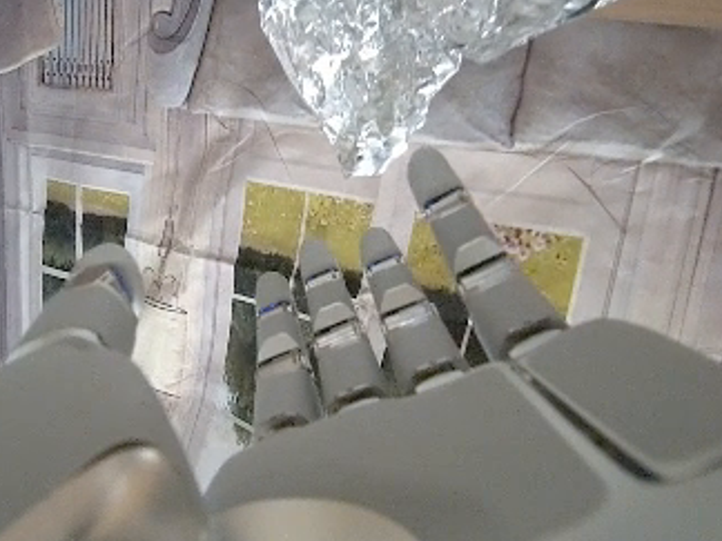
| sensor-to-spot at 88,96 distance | 62.5 cm |
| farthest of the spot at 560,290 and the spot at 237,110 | the spot at 237,110 |
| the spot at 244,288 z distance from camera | 56.3 cm |
